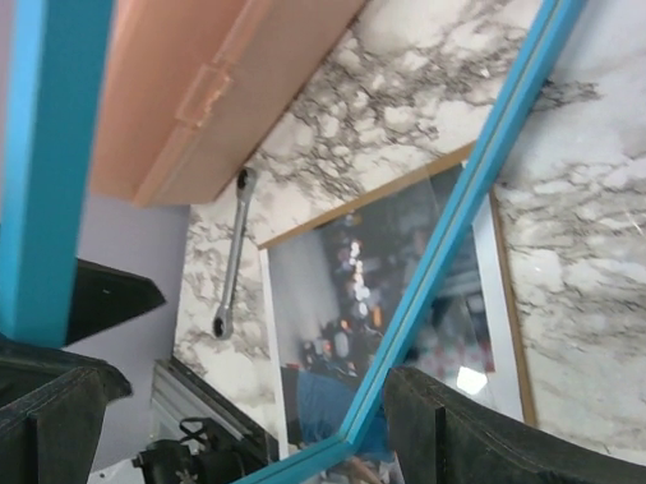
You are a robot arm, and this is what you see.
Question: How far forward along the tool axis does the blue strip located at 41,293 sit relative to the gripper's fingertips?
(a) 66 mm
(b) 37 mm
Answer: b

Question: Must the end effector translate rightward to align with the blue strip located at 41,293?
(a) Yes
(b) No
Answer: b

